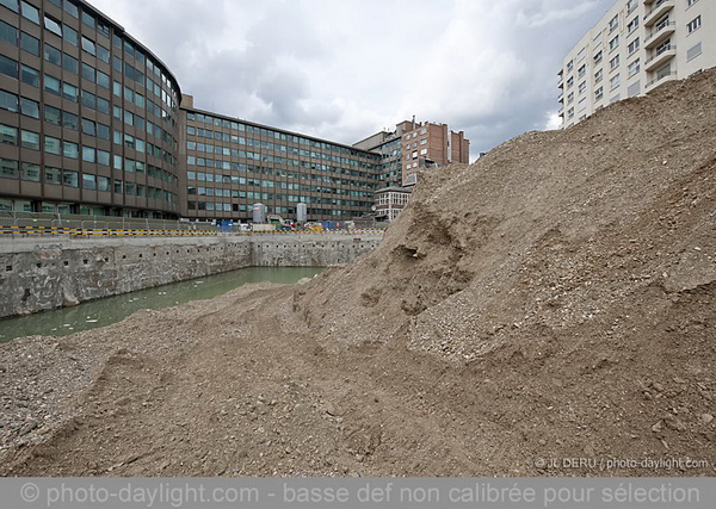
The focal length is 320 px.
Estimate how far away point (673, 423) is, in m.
3.75
